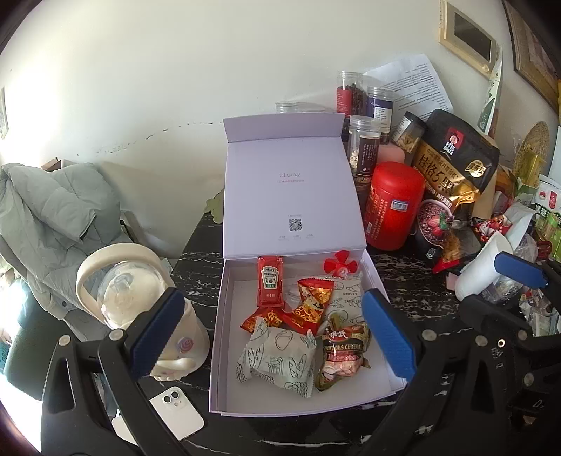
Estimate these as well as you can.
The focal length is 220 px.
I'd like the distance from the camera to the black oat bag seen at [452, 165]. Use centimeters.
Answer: Close to 27.0 centimetres.
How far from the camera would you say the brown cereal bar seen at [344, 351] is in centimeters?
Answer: 19.3 centimetres from the camera.
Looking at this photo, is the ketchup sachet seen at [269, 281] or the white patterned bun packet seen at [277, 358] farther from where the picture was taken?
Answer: The ketchup sachet sits farther back.
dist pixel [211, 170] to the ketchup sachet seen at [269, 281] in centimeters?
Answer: Close to 40.8 centimetres.
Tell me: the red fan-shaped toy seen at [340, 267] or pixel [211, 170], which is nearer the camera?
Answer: The red fan-shaped toy seen at [340, 267] is closest.
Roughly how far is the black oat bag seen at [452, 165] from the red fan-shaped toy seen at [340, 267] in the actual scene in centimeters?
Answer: Roughly 27.4 centimetres in a straight line.
